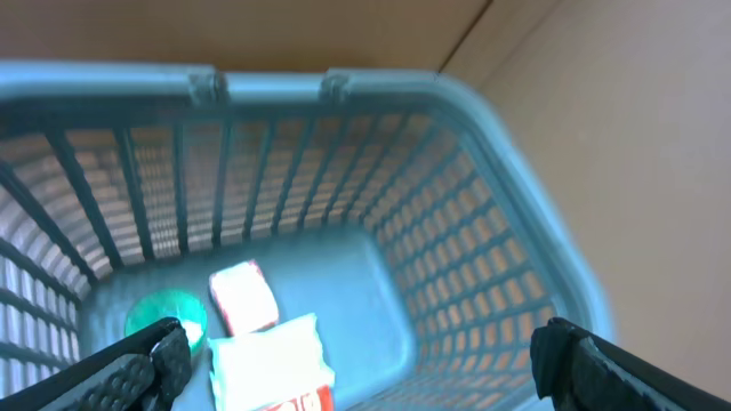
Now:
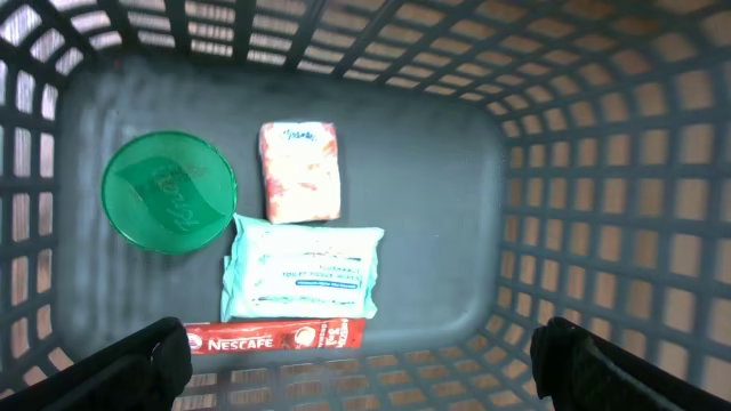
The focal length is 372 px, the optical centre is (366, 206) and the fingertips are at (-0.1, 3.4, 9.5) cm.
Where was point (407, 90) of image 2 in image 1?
[293, 227]
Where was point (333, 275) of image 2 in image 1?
[290, 358]
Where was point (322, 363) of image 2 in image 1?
out of view
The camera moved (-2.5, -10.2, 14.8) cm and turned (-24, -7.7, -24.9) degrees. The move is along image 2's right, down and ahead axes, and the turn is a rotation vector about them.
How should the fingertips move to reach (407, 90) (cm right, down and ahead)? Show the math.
In image 1: (293, 227)
Lens distortion: small
With the camera's turn undone = (293, 227) rotated by (24, 7.7, 24.9) degrees = (372, 46)
Parallax in y = 46 - 90 = -44 px
Pixels from centre = 46 - 206 = -160 px
Depth = (focal length * move down - pixels from centre * move ahead) / parallax = (372 * (-10.2) - (-160) * 14.8) / (-44) = (-3794.4 - (-2368)) / (-44) = -1426.4 / (-44) = 32.4 cm
Right of the camera = (x - centre x) * depth / focal length = (407 - 366) * 32.4 / 372 = 3.6 cm
Down from the camera = (y - centre y) * depth / focal length = (90 - 206) * 32.4 / 372 = -10.1 cm
Offset = (right, down, depth) - fingertips = (3.6, -10.1, 32.4) - (-0.1, 3.4, 9.5) = (3.7, -13.5, 22.9) cm
Would the fingertips close on that exact spot? no
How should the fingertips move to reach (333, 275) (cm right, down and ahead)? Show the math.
In image 1: (290, 358)
Lens distortion: small
With the camera's turn undone = (290, 358) rotated by (24, 7.7, 24.9) degrees = (323, 166)
Parallax in y = 166 - 275 = -109 px
Pixels from centre = 166 - 206 = -40 px
Depth = (focal length * move down - pixels from centre * move ahead) / parallax = (372 * (-10.2) - (-40) * 14.8) / (-109) = (-3794.4 - (-592)) / (-109) = -3202.4 / (-109) = 29.4 cm
Right of the camera = (x - centre x) * depth / focal length = (333 - 366) * 29.4 / 372 = -2.6 cm
Down from the camera = (y - centre y) * depth / focal length = (275 - 206) * 29.4 / 372 = 5.5 cm
Offset = (right, down, depth) - fingertips = (-2.6, 5.5, 29.4) - (-0.1, 3.4, 9.5) = (-2.5, 2.1, 19.9) cm
Would the fingertips close on that exact spot? no
